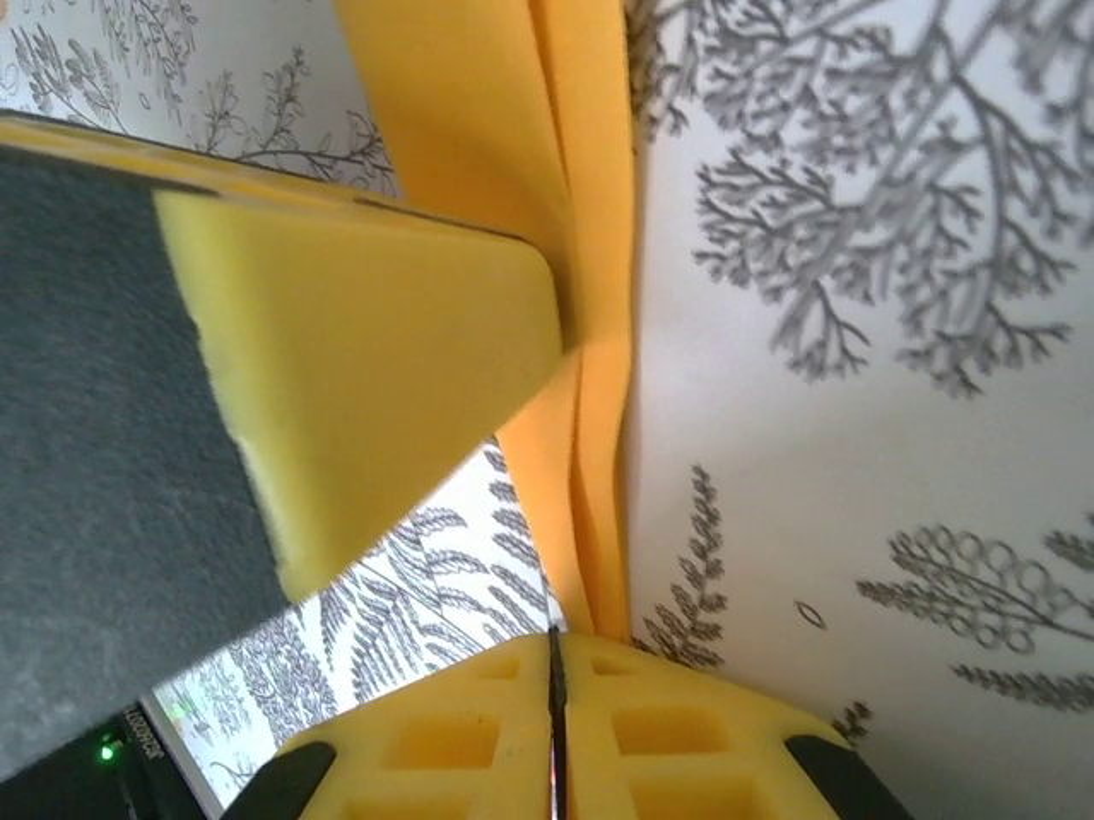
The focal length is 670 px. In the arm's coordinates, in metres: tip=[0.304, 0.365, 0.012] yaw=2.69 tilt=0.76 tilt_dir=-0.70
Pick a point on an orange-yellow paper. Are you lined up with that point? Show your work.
Orange-yellow paper: pixel (496, 94)
Where the gripper would land if lowered straight down: (572, 655)
Gap right in the image ≈ -0.007 m
Gap up in the image ≈ 0.074 m
Image right, in the arm's axes = (cos(yaw), sin(yaw)) = (cos(2.69), sin(2.69)) = (-0.900, 0.436)
Image up, in the arm's axes = (-sin(yaw), cos(yaw)) = (-0.436, -0.900)
Move = gap right × image right + gap up × image up = -0.007 × (-0.900, 0.436) + 0.074 × (-0.436, -0.900) = (-0.026, -0.070) m
Target = tip + move = (0.304, 0.365) + (-0.026, -0.070) = (0.278, 0.295) m
Length of the move = √((-0.026)² + (-0.070)²) = 0.075 m
Lined up (within 0.02 m)? 0.075 ≥ 0.02, so no
